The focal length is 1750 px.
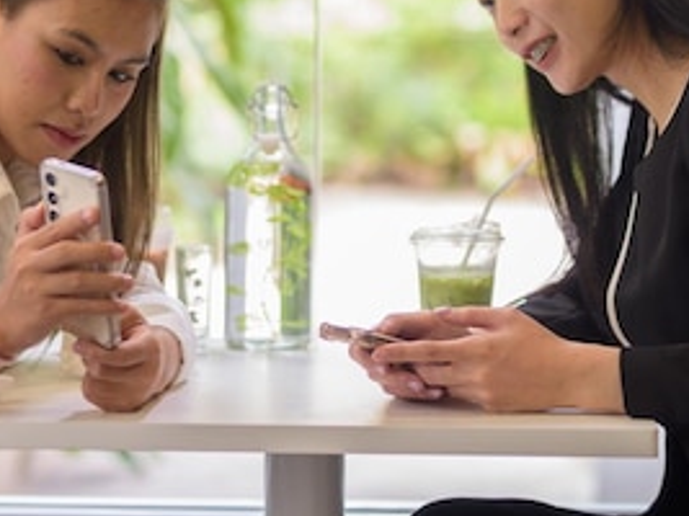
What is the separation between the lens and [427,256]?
2053 mm

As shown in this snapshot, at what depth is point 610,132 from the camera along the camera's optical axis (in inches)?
82.4

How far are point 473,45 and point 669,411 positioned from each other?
231 cm

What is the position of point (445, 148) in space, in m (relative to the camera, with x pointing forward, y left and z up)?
(4.20, -0.24, 0.26)

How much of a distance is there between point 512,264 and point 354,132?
1045 millimetres

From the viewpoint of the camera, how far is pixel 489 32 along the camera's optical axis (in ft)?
11.2

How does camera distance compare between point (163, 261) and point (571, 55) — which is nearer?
point (571, 55)

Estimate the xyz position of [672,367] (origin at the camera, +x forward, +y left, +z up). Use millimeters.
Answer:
(1572, -292, -97)

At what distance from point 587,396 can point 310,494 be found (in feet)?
1.06

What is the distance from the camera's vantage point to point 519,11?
1.85 m

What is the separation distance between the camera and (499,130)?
3.92 m

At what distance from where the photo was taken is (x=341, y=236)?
3.20 m

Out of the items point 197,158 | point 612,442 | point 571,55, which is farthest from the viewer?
point 197,158

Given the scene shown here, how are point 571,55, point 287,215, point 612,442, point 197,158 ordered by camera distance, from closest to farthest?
point 612,442, point 571,55, point 287,215, point 197,158

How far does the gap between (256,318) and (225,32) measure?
5.57ft

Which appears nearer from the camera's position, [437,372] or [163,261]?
[437,372]

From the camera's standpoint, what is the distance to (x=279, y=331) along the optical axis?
88.1 inches

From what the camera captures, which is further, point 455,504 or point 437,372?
point 455,504

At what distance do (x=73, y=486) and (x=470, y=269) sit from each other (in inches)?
56.7

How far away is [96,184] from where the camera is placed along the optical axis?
1527 mm

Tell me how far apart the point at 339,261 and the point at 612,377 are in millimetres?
1568

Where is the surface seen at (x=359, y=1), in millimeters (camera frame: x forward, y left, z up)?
(3223, -29, 476)

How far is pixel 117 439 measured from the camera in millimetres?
1508
